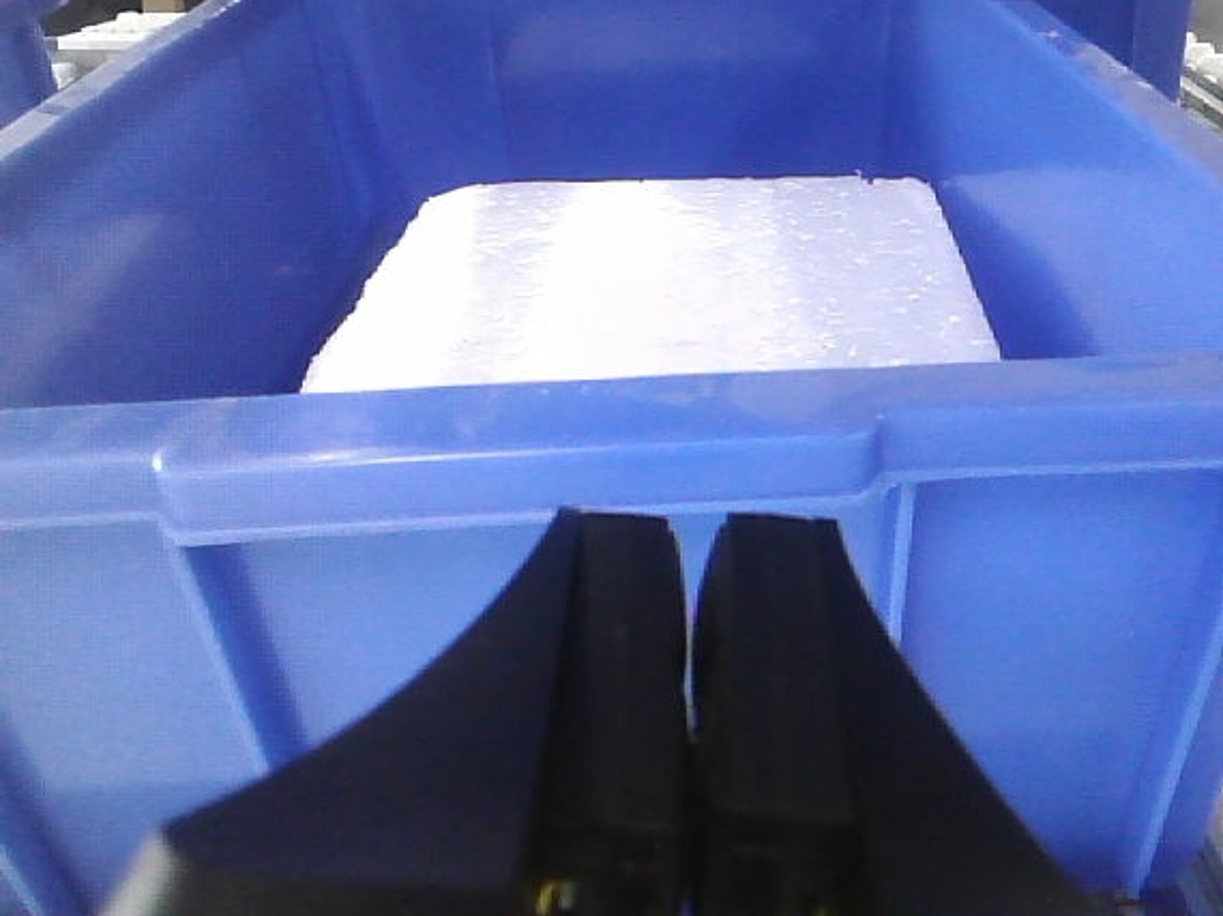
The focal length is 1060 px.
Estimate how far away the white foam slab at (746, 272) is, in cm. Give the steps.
Actual span ≈ 24.0 cm
Edges: (365, 290), (961, 262)
Span in pixels = sqrt((961 - 365)^2 + (290 - 262)^2) = 597 px
Distance = focal length * actual span / span in pixels = 1060 * 24.0 / 597 = 42.6 cm
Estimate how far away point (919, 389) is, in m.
0.185
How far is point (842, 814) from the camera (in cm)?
7.4
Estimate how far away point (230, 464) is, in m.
0.175
